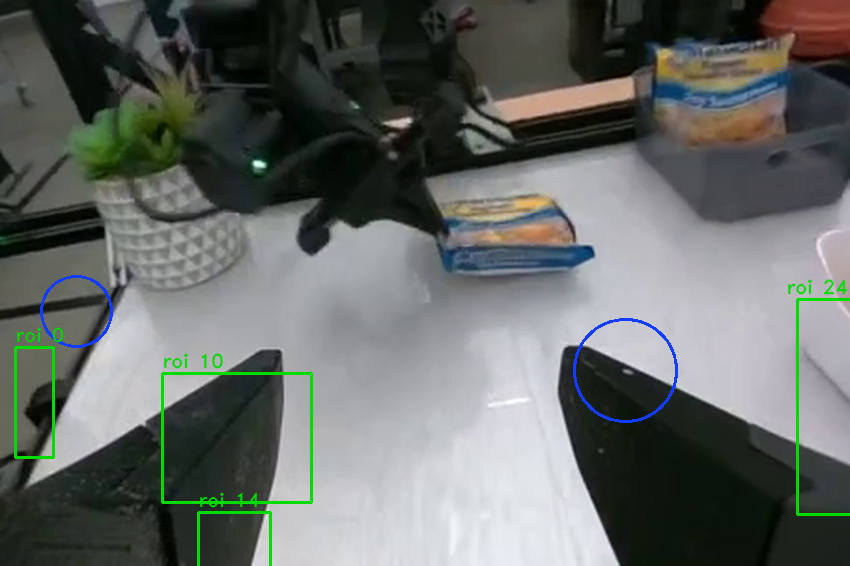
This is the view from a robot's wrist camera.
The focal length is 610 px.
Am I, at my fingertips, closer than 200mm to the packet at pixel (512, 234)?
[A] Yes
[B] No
B
